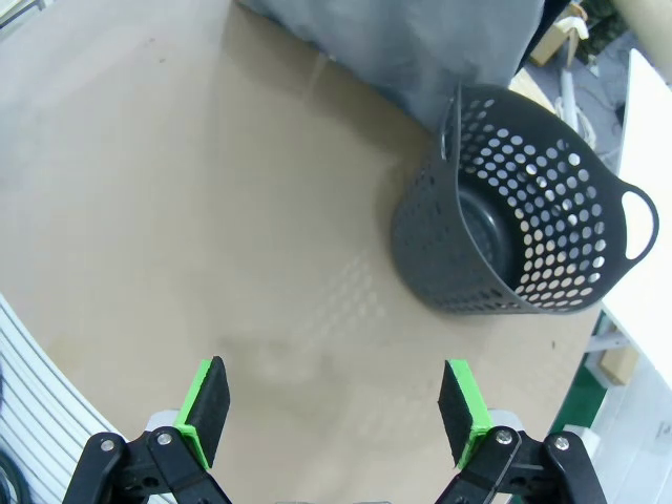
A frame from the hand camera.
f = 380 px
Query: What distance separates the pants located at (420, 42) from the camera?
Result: roughly 39.4 cm
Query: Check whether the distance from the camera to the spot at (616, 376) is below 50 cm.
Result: nope
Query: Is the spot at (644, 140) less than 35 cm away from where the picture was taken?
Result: nope
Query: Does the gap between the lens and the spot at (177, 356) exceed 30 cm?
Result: yep
